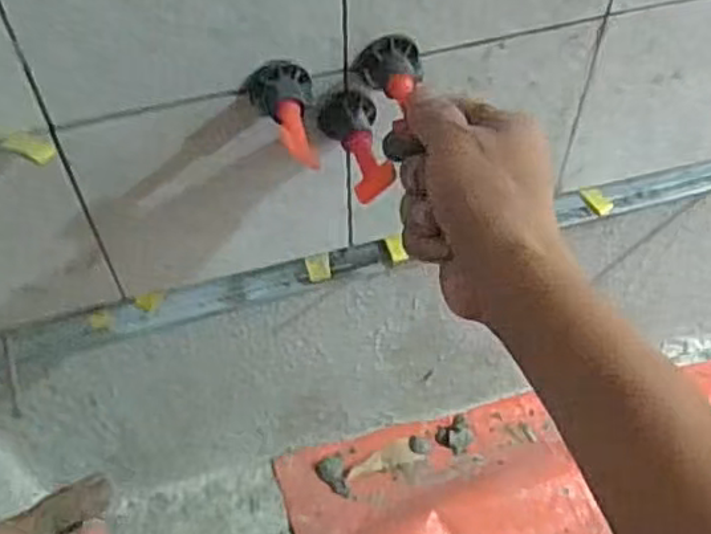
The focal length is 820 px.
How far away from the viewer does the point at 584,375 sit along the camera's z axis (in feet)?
1.04

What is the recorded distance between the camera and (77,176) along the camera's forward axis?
0.44 metres

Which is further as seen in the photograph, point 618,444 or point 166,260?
point 166,260

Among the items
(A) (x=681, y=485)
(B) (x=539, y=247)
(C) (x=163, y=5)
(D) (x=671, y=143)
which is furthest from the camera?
(D) (x=671, y=143)

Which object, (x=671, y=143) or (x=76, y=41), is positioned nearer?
(x=76, y=41)

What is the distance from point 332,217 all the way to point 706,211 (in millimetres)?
365

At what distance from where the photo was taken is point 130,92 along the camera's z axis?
409 mm

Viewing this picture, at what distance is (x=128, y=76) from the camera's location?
40.1cm

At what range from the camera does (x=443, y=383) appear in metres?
0.84

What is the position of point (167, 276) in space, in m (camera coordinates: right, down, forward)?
(-0.120, 0.006, 0.528)

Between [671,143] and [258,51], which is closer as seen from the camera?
[258,51]

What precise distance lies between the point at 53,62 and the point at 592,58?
297mm

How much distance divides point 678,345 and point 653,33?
1.679ft

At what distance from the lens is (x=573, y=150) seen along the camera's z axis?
0.55m

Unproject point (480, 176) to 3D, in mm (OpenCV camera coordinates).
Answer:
(53, -38, 347)

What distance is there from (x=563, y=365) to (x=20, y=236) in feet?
1.01

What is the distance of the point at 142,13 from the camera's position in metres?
0.38

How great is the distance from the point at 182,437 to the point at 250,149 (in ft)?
1.31

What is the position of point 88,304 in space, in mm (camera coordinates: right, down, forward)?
(-171, 24, 528)

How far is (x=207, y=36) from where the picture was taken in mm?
394

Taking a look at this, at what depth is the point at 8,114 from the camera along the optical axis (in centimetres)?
39.4

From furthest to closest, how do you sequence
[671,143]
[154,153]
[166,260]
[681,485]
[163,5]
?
[671,143], [166,260], [154,153], [163,5], [681,485]

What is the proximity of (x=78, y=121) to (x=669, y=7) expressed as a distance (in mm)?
329
